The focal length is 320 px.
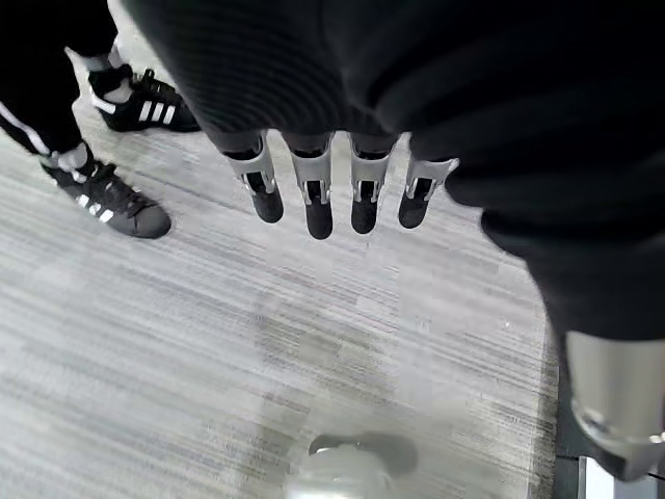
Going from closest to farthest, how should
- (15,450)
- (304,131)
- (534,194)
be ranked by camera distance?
(534,194) → (304,131) → (15,450)

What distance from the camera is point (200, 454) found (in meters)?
0.502

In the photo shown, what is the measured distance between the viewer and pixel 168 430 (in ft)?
1.679

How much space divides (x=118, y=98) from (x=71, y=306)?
1.374 ft

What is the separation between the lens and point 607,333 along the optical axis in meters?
0.067

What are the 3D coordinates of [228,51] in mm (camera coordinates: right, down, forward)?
(-22, -43, 65)

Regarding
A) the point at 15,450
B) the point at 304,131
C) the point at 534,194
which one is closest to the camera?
the point at 534,194

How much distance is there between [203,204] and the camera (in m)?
0.657

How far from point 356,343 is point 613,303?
52.6cm

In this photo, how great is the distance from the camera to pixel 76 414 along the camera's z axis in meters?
0.513

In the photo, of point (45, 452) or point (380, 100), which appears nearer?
point (380, 100)

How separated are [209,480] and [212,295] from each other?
0.948 feet

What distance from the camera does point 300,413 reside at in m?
0.528

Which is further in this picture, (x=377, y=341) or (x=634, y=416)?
(x=377, y=341)

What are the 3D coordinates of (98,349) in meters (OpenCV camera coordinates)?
(-0.404, 0.137, 0.546)

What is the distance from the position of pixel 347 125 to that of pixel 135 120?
80.1 cm

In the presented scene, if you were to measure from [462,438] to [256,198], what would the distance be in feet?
1.760

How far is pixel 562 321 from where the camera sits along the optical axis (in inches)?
2.90

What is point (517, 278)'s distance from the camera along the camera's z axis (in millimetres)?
640

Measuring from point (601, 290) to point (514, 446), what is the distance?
58.6cm

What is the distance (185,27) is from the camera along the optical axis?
2.46 inches

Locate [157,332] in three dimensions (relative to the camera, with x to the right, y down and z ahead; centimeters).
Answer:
(-31.3, 11.0, 56.1)

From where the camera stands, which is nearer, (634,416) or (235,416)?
(634,416)
